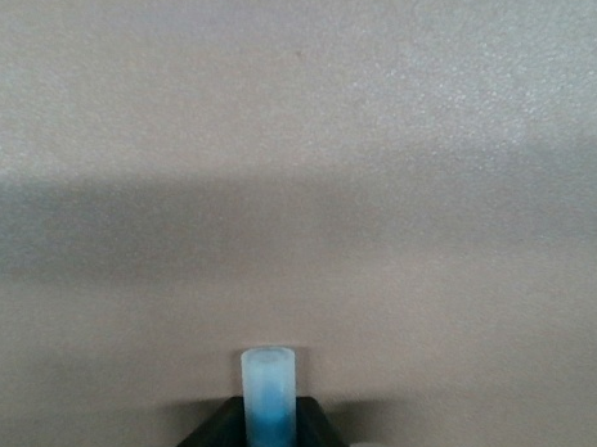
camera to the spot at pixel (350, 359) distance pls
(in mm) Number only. 145
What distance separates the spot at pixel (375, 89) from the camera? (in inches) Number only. 5.3
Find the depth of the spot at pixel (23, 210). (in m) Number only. 0.138
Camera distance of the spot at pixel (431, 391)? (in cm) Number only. 14.7
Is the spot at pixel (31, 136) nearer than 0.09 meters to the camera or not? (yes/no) No.
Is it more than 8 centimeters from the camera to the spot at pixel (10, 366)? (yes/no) Yes.
